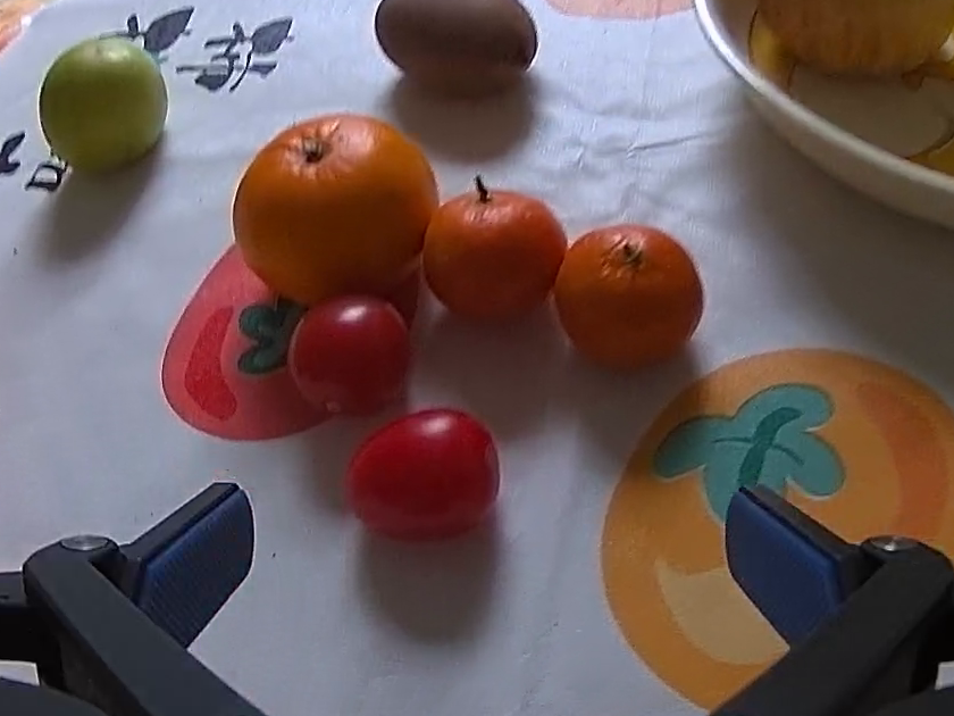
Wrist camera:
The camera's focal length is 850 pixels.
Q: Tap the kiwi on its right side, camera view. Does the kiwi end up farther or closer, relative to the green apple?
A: Closer.
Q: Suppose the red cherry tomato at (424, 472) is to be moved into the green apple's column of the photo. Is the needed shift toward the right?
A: No.
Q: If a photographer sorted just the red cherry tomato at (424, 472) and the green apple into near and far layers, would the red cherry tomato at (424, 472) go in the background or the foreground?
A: The foreground.
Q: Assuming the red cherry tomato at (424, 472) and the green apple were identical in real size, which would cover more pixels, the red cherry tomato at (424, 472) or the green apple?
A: The red cherry tomato.
